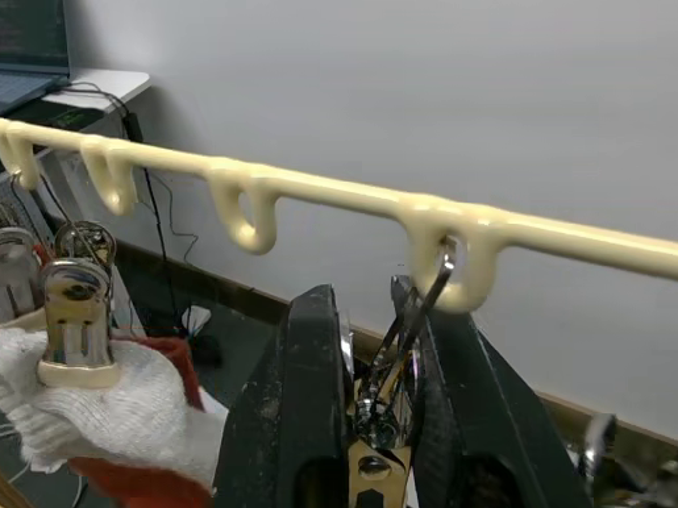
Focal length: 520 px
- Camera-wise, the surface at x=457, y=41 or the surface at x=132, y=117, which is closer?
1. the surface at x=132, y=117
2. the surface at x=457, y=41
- 2. the surface at x=457, y=41
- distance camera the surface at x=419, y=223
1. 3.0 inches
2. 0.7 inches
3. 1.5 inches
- 1. 3.0 inches
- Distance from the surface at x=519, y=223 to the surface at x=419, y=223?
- 0.6 inches
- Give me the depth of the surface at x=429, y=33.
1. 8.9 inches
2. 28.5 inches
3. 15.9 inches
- 2. 28.5 inches
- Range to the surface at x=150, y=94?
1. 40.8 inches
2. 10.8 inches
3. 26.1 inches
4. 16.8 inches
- 1. 40.8 inches
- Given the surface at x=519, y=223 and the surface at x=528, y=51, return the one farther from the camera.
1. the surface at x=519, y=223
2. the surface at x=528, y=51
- 2. the surface at x=528, y=51
